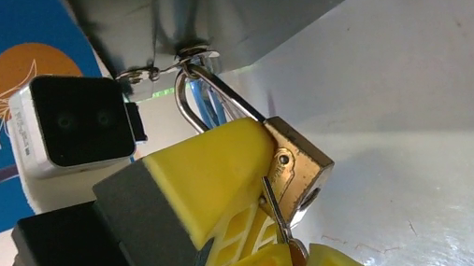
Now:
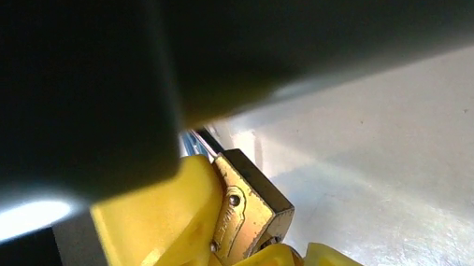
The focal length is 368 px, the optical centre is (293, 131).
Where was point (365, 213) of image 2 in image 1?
[361, 123]
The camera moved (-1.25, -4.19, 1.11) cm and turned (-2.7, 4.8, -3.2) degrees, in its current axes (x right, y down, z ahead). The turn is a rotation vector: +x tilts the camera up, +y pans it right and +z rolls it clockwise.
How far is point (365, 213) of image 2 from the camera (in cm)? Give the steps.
Match in image 1: (361, 123)
Lens distortion: small
Without the rotation = (361, 123) rotated by (2.7, -4.8, 3.2) degrees = (330, 109)
Parallax in y = 109 - 213 = -104 px
Pixels from centre = 109 - 131 = -22 px
Depth = (focal length * move down - pixels from centre * move ahead) / parallax = (368 * (-4.19) - (-22) * 1.11) / (-104) = (-1541.92 - (-24.42)) / (-104) = -1517.5 / (-104) = 14.6 cm
